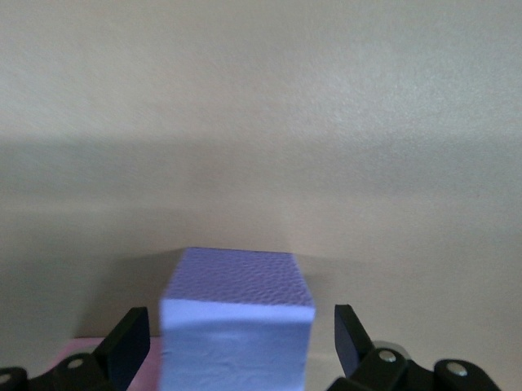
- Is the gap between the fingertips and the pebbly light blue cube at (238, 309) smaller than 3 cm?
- no
